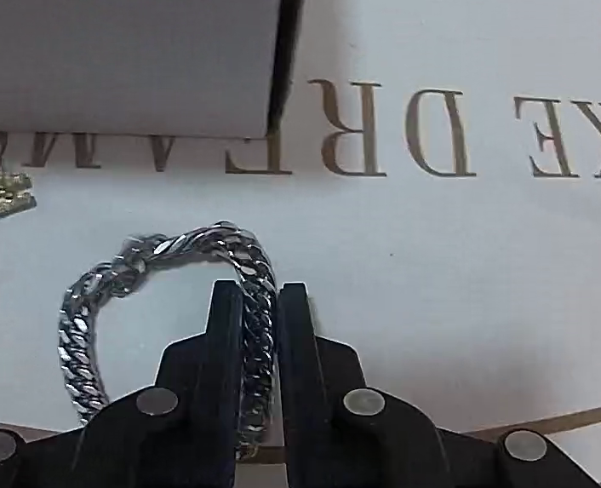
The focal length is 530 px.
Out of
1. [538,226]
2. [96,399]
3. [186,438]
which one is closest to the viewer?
[186,438]

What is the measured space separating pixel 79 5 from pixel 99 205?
0.065 metres

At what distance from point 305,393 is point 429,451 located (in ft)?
0.085

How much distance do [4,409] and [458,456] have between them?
0.365 ft

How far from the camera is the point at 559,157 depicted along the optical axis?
0.494ft

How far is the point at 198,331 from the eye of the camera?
13.0 cm

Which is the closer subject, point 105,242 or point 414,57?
point 105,242

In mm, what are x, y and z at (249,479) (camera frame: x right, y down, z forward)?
(-12, 61, 124)

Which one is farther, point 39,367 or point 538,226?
point 538,226

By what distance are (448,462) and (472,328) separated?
0.216 ft

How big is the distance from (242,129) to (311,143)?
0.80 inches

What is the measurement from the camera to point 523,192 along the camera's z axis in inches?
5.78

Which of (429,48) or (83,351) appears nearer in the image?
(83,351)

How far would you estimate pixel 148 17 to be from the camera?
0.273 ft

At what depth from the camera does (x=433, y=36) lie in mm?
154

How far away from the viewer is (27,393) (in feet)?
0.398

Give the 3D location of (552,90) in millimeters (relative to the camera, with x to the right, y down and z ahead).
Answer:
(86, -48, 156)

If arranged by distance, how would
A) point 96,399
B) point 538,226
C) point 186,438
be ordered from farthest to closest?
point 538,226
point 96,399
point 186,438

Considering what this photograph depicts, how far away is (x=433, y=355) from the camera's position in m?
0.135

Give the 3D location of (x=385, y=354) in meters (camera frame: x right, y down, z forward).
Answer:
(0.022, 0.029, 0.134)

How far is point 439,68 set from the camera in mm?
152

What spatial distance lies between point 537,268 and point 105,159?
0.127 metres

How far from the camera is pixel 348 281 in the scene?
13.7 cm
